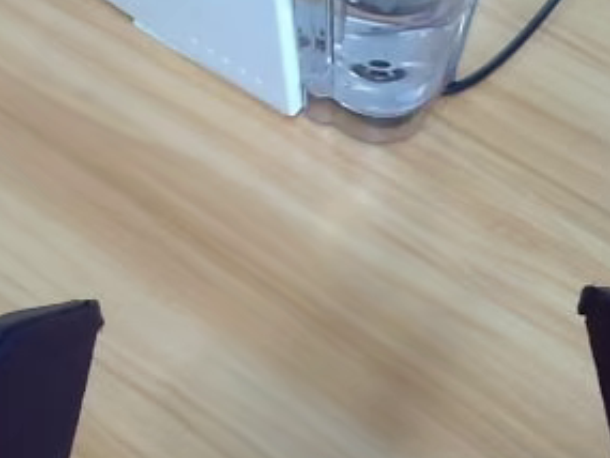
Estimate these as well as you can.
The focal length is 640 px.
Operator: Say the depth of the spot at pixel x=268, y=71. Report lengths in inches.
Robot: 14.5 inches
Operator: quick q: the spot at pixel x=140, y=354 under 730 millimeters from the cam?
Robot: yes
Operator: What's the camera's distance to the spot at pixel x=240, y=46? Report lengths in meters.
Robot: 0.367 meters
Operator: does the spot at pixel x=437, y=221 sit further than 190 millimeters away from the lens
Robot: yes
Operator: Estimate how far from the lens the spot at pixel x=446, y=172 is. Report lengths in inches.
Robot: 14.9 inches
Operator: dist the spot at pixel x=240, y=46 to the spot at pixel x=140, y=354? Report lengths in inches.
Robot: 6.9 inches
